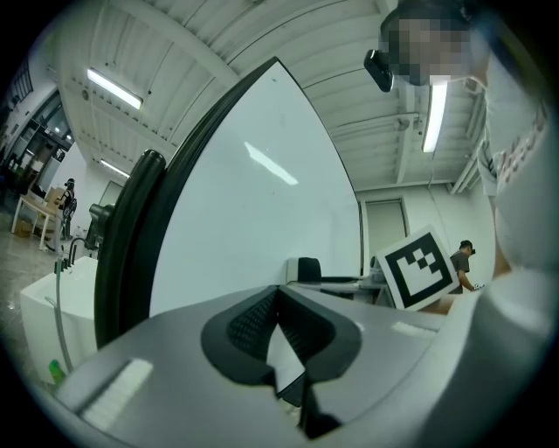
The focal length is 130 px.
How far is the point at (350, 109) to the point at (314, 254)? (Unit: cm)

Roughly 185.2 centimetres

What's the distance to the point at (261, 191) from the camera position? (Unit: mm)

Roughly 166 millimetres

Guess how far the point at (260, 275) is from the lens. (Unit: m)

Roughly 0.149 metres

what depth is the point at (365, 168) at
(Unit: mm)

Roughly 1963 millimetres

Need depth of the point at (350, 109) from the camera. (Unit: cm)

Roughly 117.4 centimetres

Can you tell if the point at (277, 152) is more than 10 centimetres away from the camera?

Yes

